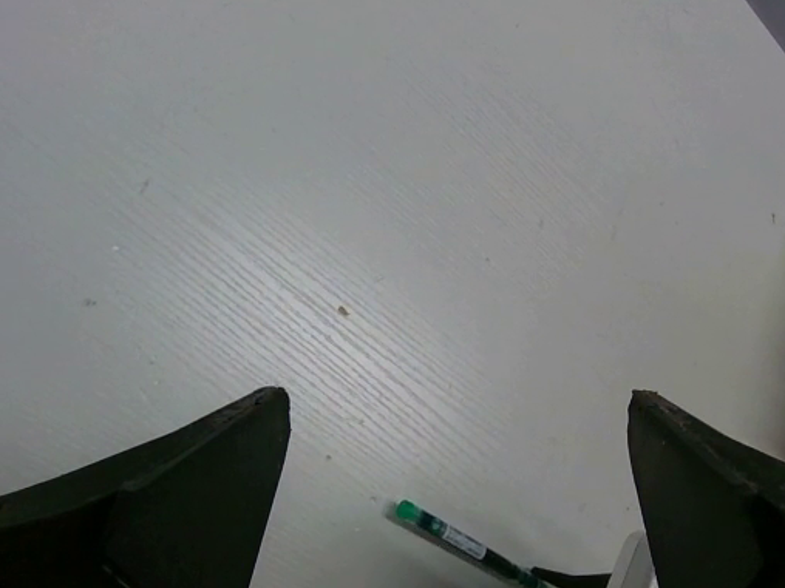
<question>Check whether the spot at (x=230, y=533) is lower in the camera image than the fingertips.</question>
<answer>Yes.</answer>
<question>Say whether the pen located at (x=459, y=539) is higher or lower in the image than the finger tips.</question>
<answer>The pen located at (x=459, y=539) is lower in the image.</answer>
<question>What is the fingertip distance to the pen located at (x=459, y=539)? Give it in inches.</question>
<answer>My estimate: 8.5 inches.</answer>
